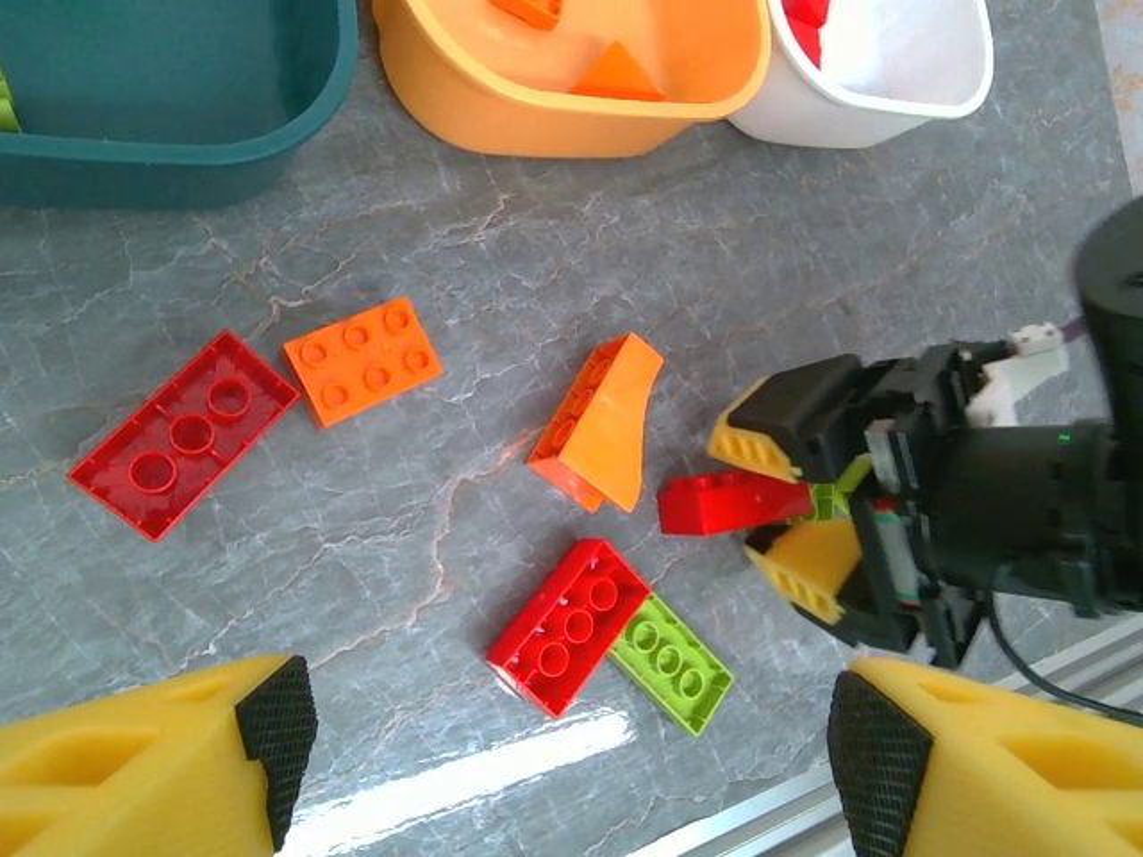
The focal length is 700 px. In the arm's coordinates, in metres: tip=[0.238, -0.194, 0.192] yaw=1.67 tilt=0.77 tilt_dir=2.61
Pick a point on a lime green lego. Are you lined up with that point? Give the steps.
Lime green lego: pixel (656, 647)
Spot straight below the gripper: (328, 594)
Offset right in the image ≈ 0.136 m
Offset up in the image ≈ -0.029 m
Image right, in the arm's axes = (cos(yaw), sin(yaw)) = (cos(1.67), sin(1.67)) = (-0.099, 0.995)
Image up, in the arm's axes = (-sin(yaw), cos(yaw)) = (-0.995, -0.099)
Move = offset right × image right + offset up × image up = 0.136 × (-0.099, 0.995) + (-0.029) × (-0.995, -0.099) = (0.015, 0.138) m
Goal = tip + move = (0.238, -0.194) + (0.015, 0.138) = (0.253, -0.056) m
Length of the move = √(0.015² + 0.138²) = 0.139 m
Lined up (within 0.02 m)? 0.139 ≥ 0.02, so no
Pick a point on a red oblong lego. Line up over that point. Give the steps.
Red oblong lego: pixel (224, 400)
Spot straight below the gripper: (328, 594)
Offset right in the image ≈ -0.038 m
Offset up in the image ≈ 0.065 m
Image right, in the arm's axes = (cos(yaw), sin(yaw)) = (cos(1.67), sin(1.67)) = (-0.099, 0.995)
Image up, in the arm's axes = (-sin(yaw), cos(yaw)) = (-0.995, -0.099)
Move = offset right × image right + offset up × image up = -0.038 × (-0.099, 0.995) + 0.065 × (-0.995, -0.099) = (-0.061, -0.044) m
Goal = tip + move = (0.238, -0.194) + (-0.061, -0.044) = (0.177, -0.238) m
Length of the move = √((-0.061)² + (-0.044)²) = 0.075 m
Lined up to begin with (within 0.02 m)? 0.075 ≥ 0.02, so no
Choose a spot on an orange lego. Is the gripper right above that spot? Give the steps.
Orange lego: pixel (375, 356)
Spot straight below the gripper: (328, 594)
Offset right in the image ≈ 0.011 m
Offset up in the image ≈ 0.084 m
Image right, in the arm's axes = (cos(yaw), sin(yaw)) = (cos(1.67), sin(1.67)) = (-0.099, 0.995)
Image up, in the arm's axes = (-sin(yaw), cos(yaw)) = (-0.995, -0.099)
Move = offset right × image right + offset up × image up = 0.011 × (-0.099, 0.995) + 0.084 × (-0.995, -0.099) = (-0.085, 0.003) m
Goal = tip + move = (0.238, -0.194) + (-0.085, 0.003) = (0.153, -0.191) m
Length of the move = √((-0.085)² + 0.003²) = 0.085 m
Lined up (within 0.02 m)? 0.085 ≥ 0.02, so no
